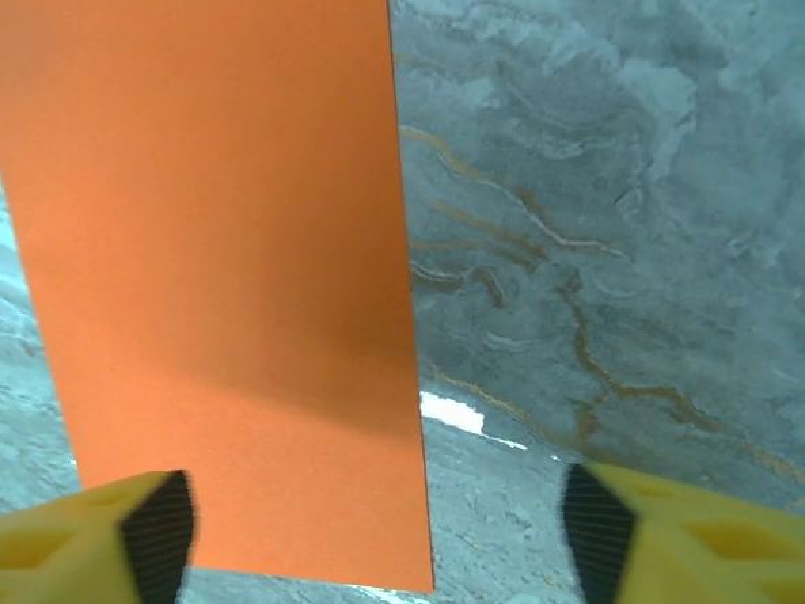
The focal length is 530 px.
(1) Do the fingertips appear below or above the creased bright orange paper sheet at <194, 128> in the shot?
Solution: below
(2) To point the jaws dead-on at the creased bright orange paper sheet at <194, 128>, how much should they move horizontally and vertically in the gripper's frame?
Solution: 3.7 centimetres left, 5.6 centimetres up
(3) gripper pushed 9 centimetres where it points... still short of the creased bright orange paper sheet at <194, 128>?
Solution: nope
